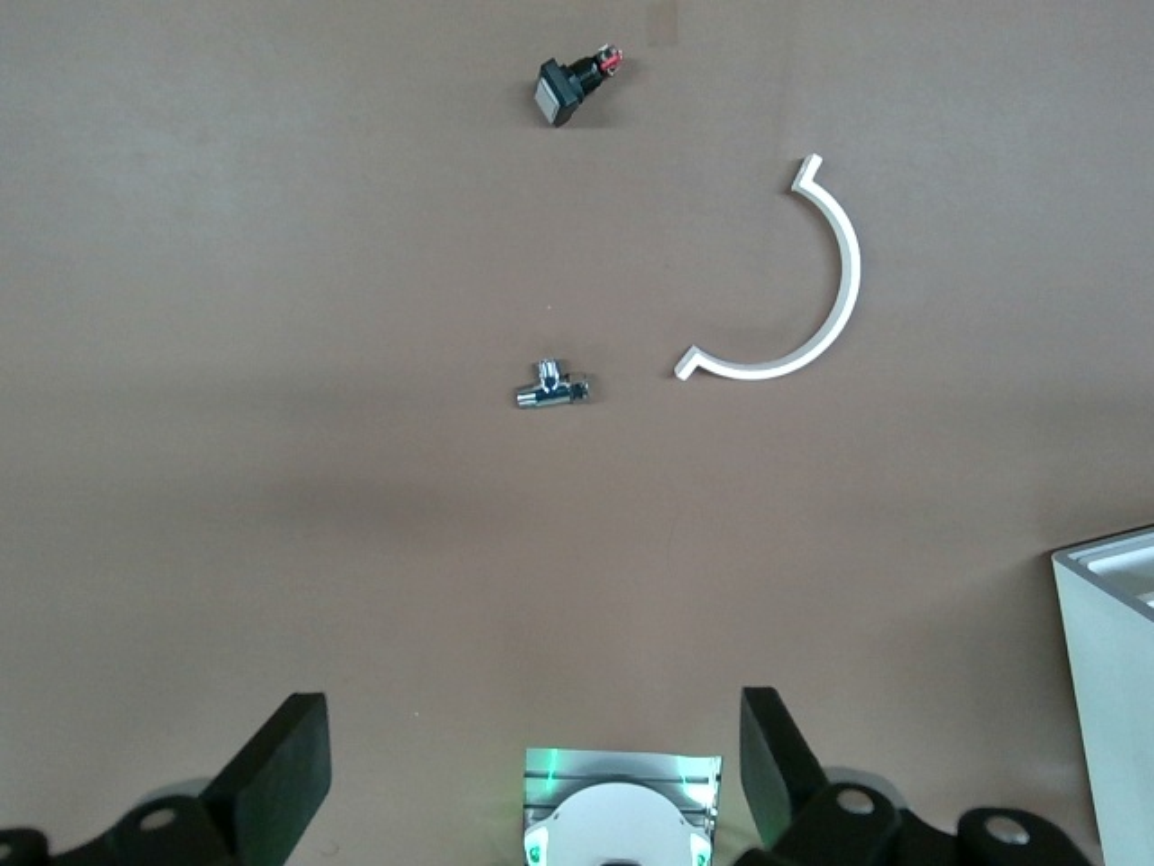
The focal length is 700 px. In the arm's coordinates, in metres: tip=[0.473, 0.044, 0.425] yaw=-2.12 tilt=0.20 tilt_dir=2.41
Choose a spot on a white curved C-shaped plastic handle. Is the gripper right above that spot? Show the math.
White curved C-shaped plastic handle: at (695, 359)
Going straight down, the gripper lands at: (589, 367)
Offset right in the image ≈ 0.086 m
Offset up in the image ≈ 0.008 m
Image right, in the arm's axes = (cos(yaw), sin(yaw)) = (cos(-2.12), sin(-2.12)) = (-0.522, -0.853)
Image up, in the arm's axes = (-sin(yaw), cos(yaw)) = (0.853, -0.522)
Move = offset right · image right + offset up · image up = 0.086 · (-0.522, -0.853) + 0.008 · (0.853, -0.522) = (-0.038, -0.078) m
Goal = tip + move = (0.473, 0.044) + (-0.038, -0.078) = (0.435, -0.034) m
Length of the move = √((-0.038)² + (-0.078)²) = 0.087 m
Lined up (within 0.02 m)? 0.087 ≥ 0.02, so no
